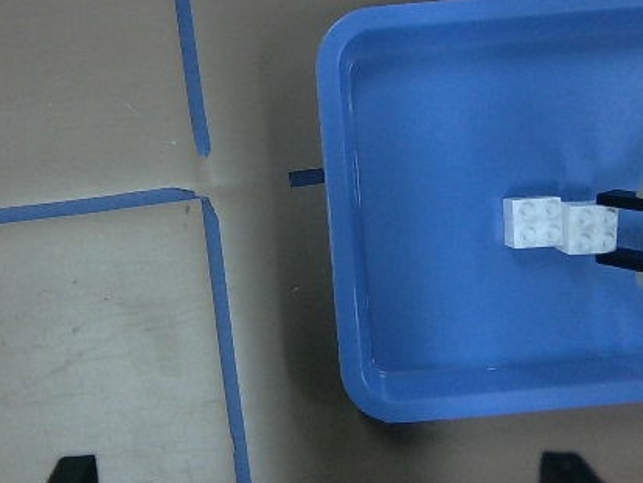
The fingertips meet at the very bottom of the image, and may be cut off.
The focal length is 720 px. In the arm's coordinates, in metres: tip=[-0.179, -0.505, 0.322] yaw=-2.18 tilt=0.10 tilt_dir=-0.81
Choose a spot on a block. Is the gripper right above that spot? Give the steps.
Block: at (533, 219)
Spot straight below the gripper: (279, 280)
Gap right in the picture ≈ 0.165 m
Gap up in the picture ≈ 0.040 m
Picture right, in the arm's axes = (cos(yaw), sin(yaw)) = (cos(-2.18), sin(-2.18)) = (-0.572, -0.820)
Picture up, in the arm's axes = (-sin(yaw), cos(yaw)) = (0.820, -0.572)
Move = gap right · picture right + gap up · picture up = 0.165 · (-0.572, -0.820) + 0.040 · (0.820, -0.572) = (-0.062, -0.158) m
Goal = tip + move = (-0.179, -0.505) + (-0.062, -0.158) = (-0.241, -0.663) m
Length of the move = √((-0.062)² + (-0.158)²) = 0.170 m
Lined up (within 0.02 m)? 0.170 ≥ 0.02, so no
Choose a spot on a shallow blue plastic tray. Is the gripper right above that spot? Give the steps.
Shallow blue plastic tray: at (468, 103)
Spot straight below the gripper: (279, 280)
Gap right in the picture ≈ 0.128 m
Gap up in the picture ≈ 0.117 m
Picture right, in the arm's axes = (cos(yaw), sin(yaw)) = (cos(-2.18), sin(-2.18)) = (-0.572, -0.820)
Picture up, in the arm's axes = (-sin(yaw), cos(yaw)) = (0.820, -0.572)
Move = gap right · picture right + gap up · picture up = 0.128 · (-0.572, -0.820) + 0.117 · (0.820, -0.572) = (0.023, -0.172) m
Goal = tip + move = (-0.179, -0.505) + (0.023, -0.172) = (-0.156, -0.677) m
Length of the move = √(0.023² + (-0.172)²) = 0.174 m
Lined up (within 0.02 m)? 0.174 ≥ 0.02, so no
